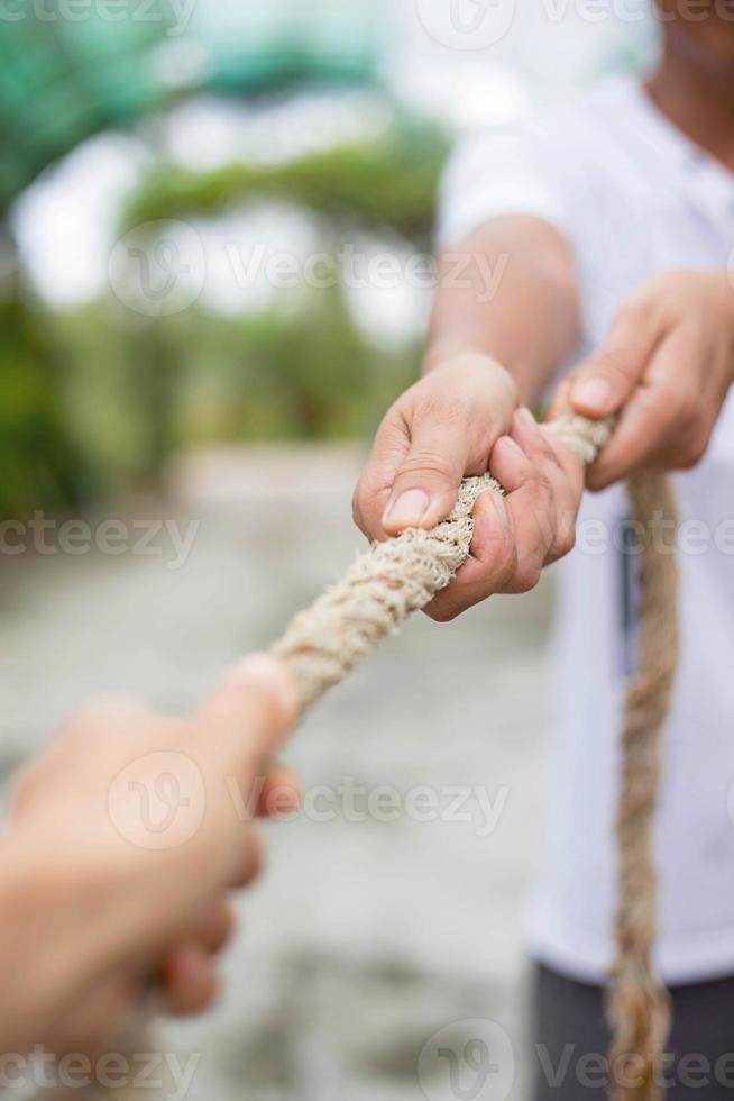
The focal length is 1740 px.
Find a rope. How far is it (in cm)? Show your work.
Position in the image: (397, 580)
Edge pixels: (293, 671), (609, 421)
Size in the image = √((609 − 293)² + (671 − 421)²) = 403 px
Real size ≈ 24.0 cm
Distance = focal length × real size ÷ size in the image = 1740 × 24.0 ÷ 403 = 103.6 cm
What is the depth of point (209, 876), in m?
0.85
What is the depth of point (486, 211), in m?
1.56
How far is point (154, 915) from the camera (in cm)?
83.1
